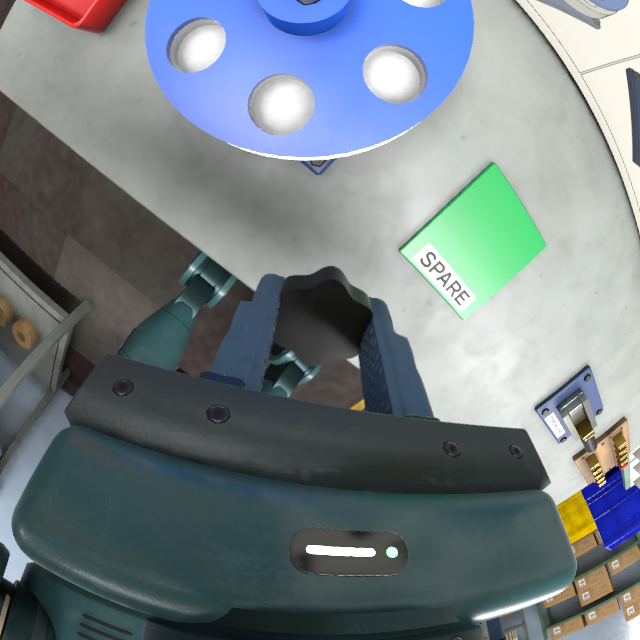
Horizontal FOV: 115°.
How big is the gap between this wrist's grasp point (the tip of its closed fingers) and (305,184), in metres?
0.082

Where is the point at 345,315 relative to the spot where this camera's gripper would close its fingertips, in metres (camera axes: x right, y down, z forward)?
(0.010, 0.006, -0.020)

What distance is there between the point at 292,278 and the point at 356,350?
4.3 centimetres

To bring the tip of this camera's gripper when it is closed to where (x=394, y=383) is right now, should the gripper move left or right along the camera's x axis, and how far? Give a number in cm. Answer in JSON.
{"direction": "right", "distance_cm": 2.3}

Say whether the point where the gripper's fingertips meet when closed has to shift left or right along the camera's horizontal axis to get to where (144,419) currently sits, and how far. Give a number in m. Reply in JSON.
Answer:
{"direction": "left", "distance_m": 0.033}

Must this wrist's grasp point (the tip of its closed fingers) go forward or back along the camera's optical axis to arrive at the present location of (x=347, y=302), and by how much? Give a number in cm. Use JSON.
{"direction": "back", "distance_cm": 2.3}

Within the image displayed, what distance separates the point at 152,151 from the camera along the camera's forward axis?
168 mm

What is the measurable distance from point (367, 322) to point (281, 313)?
3.6 cm

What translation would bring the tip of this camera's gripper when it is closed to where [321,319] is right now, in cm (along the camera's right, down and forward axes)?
(0.0, 0.7, -1.9)

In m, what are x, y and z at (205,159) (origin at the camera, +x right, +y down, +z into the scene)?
(-0.071, -0.100, 0.173)

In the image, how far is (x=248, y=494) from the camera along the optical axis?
0.147 feet

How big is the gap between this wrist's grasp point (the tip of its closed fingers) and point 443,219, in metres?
0.104

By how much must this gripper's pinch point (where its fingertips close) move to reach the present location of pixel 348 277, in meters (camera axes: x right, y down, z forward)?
(0.019, -0.021, 0.064)

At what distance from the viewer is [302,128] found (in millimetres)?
112

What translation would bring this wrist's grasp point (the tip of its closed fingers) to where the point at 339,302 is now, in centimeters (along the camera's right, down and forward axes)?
(0.7, 0.1, -2.3)

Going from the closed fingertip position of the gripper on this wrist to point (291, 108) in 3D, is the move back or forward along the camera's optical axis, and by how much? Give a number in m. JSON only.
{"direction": "back", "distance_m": 0.036}

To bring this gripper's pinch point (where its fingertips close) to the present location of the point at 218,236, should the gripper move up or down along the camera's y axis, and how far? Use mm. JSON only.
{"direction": "up", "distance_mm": 48}

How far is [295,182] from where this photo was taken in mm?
183

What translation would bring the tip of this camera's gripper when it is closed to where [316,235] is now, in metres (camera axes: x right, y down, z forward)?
(-0.003, -0.047, 0.048)

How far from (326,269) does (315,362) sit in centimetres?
4.3
